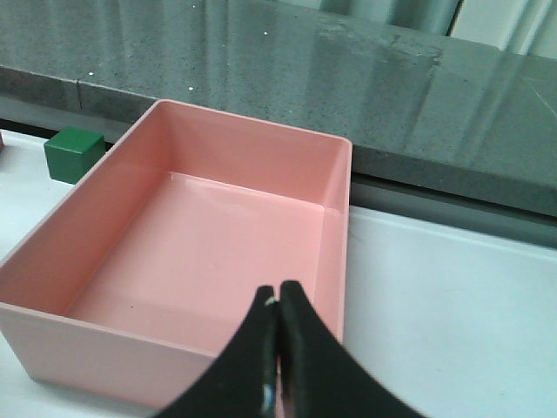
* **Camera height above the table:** 34.1 cm.
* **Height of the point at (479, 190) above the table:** 6.8 cm.
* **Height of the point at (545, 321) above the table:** 0.0 cm.
